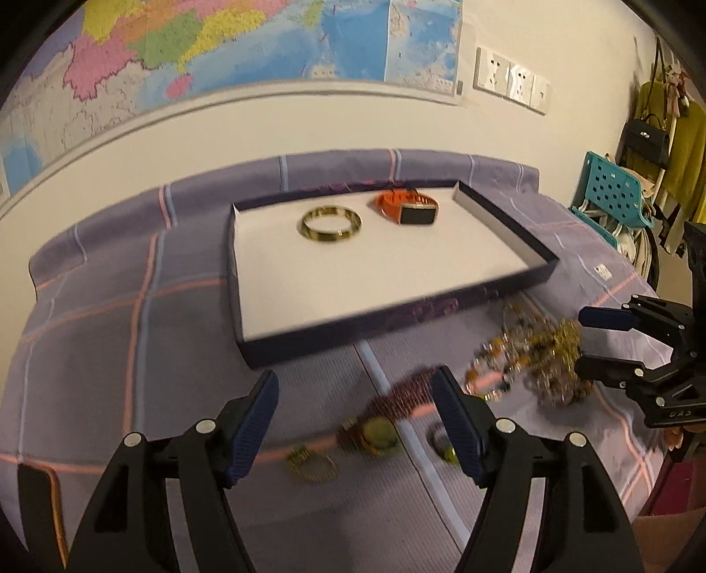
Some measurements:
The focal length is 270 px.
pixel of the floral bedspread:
can't see any floral bedspread
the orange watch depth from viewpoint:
0.27 meters
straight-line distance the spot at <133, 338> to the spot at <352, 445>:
0.18 meters
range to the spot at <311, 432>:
0.14 meters
